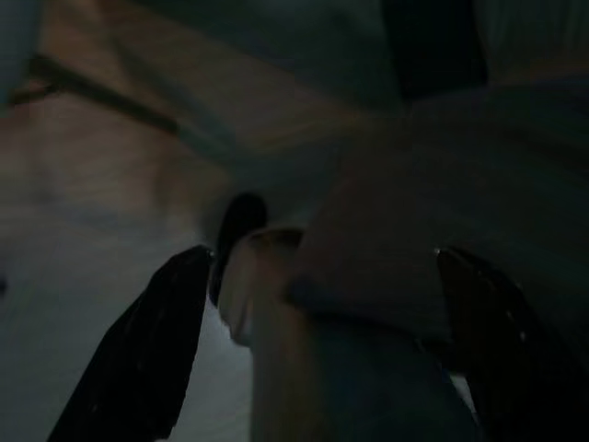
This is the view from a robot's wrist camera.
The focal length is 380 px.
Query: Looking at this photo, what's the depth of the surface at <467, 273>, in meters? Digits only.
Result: 0.095
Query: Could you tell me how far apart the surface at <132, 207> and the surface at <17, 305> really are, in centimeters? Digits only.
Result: 21.8
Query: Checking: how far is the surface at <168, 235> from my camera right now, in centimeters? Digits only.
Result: 57.9
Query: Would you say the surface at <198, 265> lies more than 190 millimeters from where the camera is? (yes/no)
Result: No.
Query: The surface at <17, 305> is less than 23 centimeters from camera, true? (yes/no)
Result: No.
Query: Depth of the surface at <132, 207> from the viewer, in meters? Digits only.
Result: 0.569
